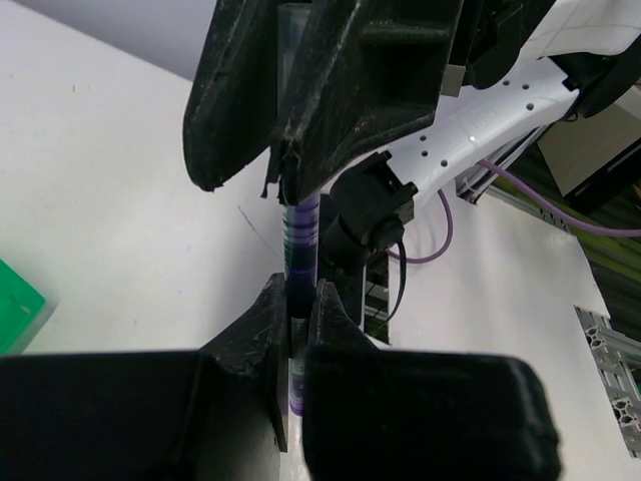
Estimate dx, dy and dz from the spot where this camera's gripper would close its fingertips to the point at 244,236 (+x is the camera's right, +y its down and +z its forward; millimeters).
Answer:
(-86, -25, 331)

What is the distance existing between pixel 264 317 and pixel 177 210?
395 mm

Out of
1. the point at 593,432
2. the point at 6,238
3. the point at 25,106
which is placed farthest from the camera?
the point at 593,432

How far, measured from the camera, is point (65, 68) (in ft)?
1.71

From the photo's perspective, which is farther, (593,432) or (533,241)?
(533,241)

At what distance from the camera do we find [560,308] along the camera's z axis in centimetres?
67.6

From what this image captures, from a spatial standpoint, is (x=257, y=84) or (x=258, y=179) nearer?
(x=257, y=84)

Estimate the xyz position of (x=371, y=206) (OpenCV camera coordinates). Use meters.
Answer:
(0.051, -0.037, 0.397)

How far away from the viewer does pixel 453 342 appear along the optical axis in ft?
1.72

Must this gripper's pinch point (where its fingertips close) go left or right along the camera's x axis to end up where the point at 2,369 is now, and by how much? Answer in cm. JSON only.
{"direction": "left", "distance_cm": 2.1}

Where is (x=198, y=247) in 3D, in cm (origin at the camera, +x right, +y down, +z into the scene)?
(-13.8, 0.3, 44.4)

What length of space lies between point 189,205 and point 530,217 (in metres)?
0.69

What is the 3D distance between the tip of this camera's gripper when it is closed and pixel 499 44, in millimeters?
174

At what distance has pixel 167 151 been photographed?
0.51 meters

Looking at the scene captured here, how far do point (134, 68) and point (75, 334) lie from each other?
1.379ft

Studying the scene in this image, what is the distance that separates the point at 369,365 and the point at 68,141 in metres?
0.53

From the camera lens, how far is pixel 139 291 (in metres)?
0.39

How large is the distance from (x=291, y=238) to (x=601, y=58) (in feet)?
1.35

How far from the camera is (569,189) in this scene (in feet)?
10.44

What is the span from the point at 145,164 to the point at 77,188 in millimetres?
84

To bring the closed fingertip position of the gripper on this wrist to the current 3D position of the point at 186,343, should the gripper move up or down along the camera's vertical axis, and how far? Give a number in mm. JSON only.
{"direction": "down", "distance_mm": 78}

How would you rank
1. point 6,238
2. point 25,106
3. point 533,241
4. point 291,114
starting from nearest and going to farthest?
point 291,114
point 6,238
point 25,106
point 533,241

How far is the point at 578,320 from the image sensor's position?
67.6 cm

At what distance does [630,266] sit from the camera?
9.537 feet

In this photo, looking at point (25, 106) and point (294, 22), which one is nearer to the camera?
point (294, 22)

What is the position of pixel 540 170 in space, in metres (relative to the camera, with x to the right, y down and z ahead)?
(1.861, -0.620, 3.306)

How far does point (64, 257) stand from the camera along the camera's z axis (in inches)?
14.71
